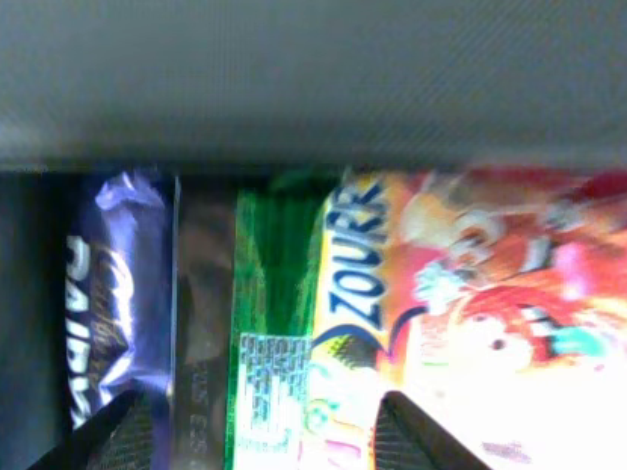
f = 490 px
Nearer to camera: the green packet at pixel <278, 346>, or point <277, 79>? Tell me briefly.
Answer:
Point <277, 79> is nearer.
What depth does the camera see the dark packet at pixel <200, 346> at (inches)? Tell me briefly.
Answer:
Somewhere near 3.9 inches.
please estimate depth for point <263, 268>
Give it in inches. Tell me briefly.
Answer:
3.9 inches or so.
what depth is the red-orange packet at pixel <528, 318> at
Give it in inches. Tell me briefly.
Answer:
4.2 inches from the camera.
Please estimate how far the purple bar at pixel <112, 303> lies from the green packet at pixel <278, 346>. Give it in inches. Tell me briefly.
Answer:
1.4 inches
